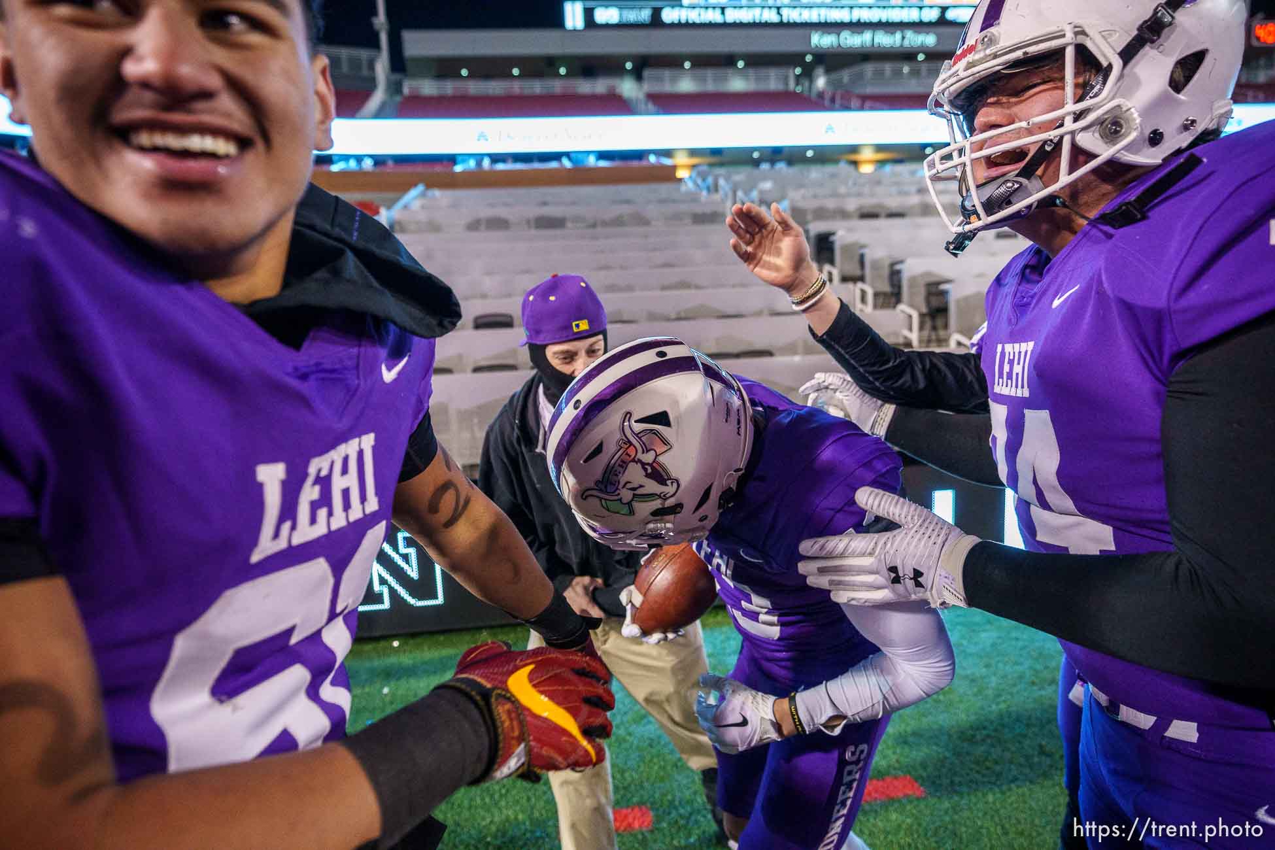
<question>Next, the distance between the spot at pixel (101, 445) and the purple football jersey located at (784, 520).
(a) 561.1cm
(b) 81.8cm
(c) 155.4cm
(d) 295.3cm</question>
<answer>(b)</answer>
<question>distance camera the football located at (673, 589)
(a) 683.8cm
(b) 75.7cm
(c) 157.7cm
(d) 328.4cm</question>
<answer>(c)</answer>
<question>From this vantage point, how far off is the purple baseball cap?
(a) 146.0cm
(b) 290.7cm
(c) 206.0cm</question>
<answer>(c)</answer>
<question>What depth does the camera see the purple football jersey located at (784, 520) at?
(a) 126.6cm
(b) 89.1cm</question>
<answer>(a)</answer>
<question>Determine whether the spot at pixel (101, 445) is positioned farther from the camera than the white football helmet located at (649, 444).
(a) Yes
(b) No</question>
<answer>(b)</answer>
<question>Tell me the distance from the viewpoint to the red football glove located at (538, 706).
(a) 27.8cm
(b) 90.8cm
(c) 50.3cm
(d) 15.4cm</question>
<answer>(b)</answer>
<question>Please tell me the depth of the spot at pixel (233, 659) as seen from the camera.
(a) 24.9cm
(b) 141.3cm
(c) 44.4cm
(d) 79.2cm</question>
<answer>(d)</answer>
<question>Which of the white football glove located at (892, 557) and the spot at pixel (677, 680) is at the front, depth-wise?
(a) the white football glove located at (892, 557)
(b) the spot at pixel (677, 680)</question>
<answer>(a)</answer>
